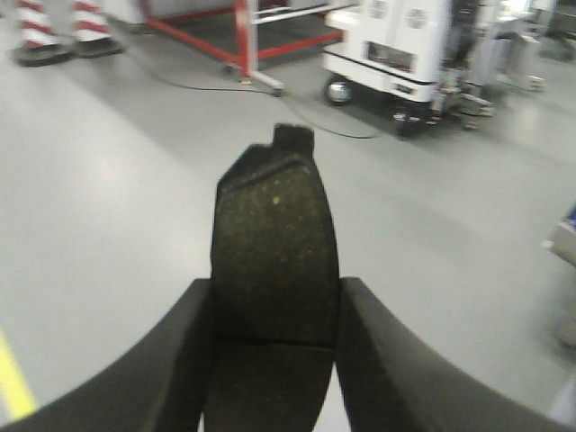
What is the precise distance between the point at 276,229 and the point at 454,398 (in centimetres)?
5.9

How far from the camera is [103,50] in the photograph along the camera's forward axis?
10.884ft

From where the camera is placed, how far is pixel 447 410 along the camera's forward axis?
0.218 ft

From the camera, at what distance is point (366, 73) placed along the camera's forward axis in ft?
7.927

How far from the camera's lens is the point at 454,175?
2.105m

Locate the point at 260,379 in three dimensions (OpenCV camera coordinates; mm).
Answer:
(-5, 50, 123)

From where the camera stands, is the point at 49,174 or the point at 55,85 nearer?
the point at 49,174

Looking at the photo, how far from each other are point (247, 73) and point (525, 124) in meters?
1.713

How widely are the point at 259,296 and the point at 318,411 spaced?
71 mm

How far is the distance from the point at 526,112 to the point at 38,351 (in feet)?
9.105

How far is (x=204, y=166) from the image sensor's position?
6.907 ft

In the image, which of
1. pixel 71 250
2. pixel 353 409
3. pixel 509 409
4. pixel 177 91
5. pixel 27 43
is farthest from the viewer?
pixel 27 43

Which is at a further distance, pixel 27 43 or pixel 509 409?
pixel 27 43

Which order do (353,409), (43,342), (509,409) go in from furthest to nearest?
(43,342) > (353,409) > (509,409)

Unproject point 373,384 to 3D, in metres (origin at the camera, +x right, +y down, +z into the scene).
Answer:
(0.019, 0.036, 0.085)

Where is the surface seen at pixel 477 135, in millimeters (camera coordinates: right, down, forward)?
(1093, -334, 2430)

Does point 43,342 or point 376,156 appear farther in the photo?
point 376,156

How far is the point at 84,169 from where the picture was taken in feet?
6.781

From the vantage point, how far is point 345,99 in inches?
104.70

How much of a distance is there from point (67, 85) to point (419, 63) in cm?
215.5

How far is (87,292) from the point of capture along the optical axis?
1.463 m

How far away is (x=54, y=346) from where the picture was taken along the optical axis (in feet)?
4.257

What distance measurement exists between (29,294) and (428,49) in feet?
6.359
